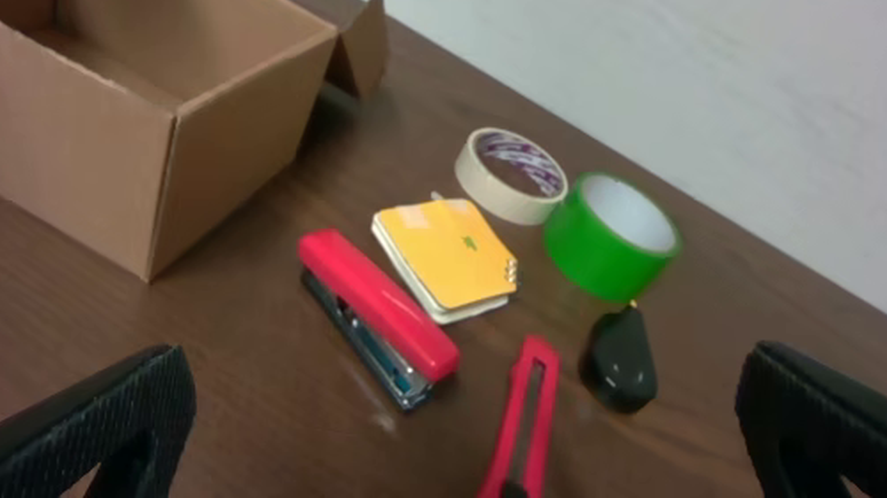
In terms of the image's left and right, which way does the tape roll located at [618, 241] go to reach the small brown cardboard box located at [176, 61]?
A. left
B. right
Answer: A. left
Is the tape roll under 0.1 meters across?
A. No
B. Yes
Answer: B. Yes
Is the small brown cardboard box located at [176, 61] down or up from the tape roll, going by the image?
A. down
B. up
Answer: B. up
